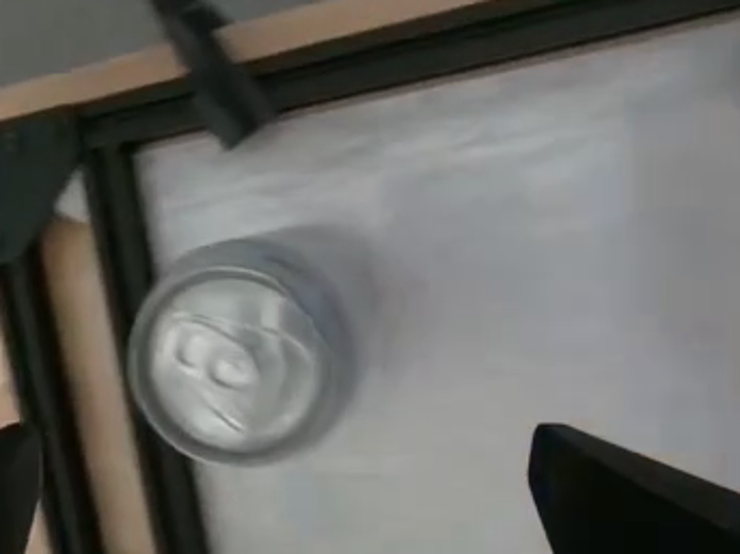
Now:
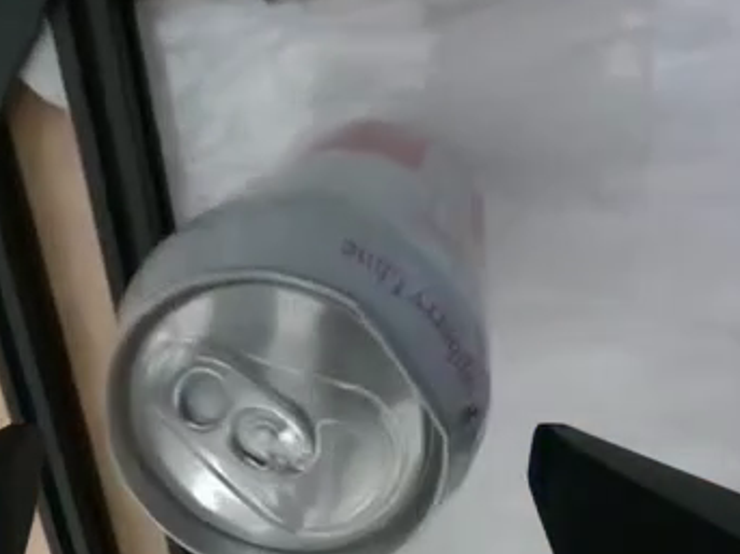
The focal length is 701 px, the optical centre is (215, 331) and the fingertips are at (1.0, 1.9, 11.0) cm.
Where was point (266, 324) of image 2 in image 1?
[227, 300]
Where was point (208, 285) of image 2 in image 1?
[194, 277]
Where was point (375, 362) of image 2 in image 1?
[287, 325]
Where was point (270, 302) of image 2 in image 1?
[227, 295]
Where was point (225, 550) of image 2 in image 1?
[210, 456]
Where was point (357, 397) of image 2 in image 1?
[282, 339]
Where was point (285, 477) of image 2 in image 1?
[244, 392]
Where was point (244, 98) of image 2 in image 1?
[212, 215]
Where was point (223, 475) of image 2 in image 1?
[208, 402]
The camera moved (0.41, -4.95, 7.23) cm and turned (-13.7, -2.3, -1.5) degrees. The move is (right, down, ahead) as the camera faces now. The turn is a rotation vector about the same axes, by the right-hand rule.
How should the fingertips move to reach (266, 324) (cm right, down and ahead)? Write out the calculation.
In image 1: (227, 300)
Lens distortion: small
Corrected for the turn = (227, 300) rotated by (13.7, 2.3, 1.5) degrees = (259, 127)
Parallax in y = 127 - 324 = -197 px
Pixels from centre = 127 - 331 = -204 px
Depth = (focal length · move down - pixels from centre · move ahead) / parallax = (701 · (-4.95) - (-204) · 7.23) / (-197) = (-3469.95 - (-1474.92)) / (-197) = -1995.03 / (-197) = 10.1 cm
Right of the camera = (x - centre x) · depth / focal length = (266 - 215) · 10.1 / 701 = 0.7 cm
Down from the camera = (y - centre y) · depth / focal length = (324 - 331) · 10.1 / 701 = -0.1 cm
Offset = (right, down, depth) - fingertips = (0.7, -0.1, 10.1) - (1.0, 1.9, 11.0) = (-0.3, -2.0, -0.9) cm
Between the fingers? no
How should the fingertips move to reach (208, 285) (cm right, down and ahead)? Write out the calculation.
In image 1: (194, 277)
Lens distortion: small
Corrected for the turn = (194, 277) rotated by (13.7, 2.3, 1.5) degrees = (226, 102)
Parallax in y = 102 - 285 = -183 px
Pixels from centre = 102 - 331 = -229 px
Depth = (focal length · move down - pixels from centre · move ahead) / parallax = (701 · (-4.95) - (-229) · 7.23) / (-183) = (-3469.95 - (-1655.67)) / (-183) = -1814.28 / (-183) = 9.9 cm
Right of the camera = (x - centre x) · depth / focal length = (208 - 215) · 9.9 / 701 = -0.1 cm
Down from the camera = (y - centre y) · depth / focal length = (285 - 331) · 9.9 / 701 = -0.6 cm
Offset = (right, down, depth) - fingertips = (-0.1, -0.6, 9.9) - (1.0, 1.9, 11.0) = (-1.1, -2.5, -1.1) cm
Between the fingers? no
